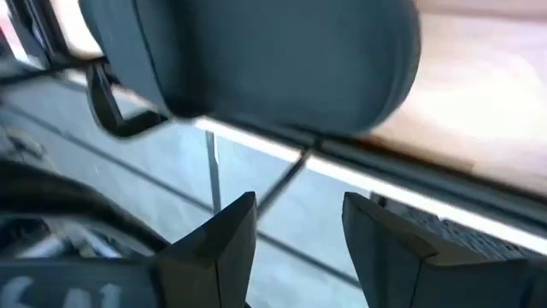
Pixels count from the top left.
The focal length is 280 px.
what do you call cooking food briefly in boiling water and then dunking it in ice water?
blanching
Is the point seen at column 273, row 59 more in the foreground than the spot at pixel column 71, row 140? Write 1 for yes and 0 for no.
1
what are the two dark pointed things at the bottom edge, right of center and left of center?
the gripper's fingers
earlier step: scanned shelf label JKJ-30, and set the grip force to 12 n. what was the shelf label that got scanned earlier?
JKJ-30
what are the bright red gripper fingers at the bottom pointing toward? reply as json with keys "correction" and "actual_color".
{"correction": "the gripper fingers at the bottom aren't red", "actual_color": "black"}
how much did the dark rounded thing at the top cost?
i can't tell its price from a photo.
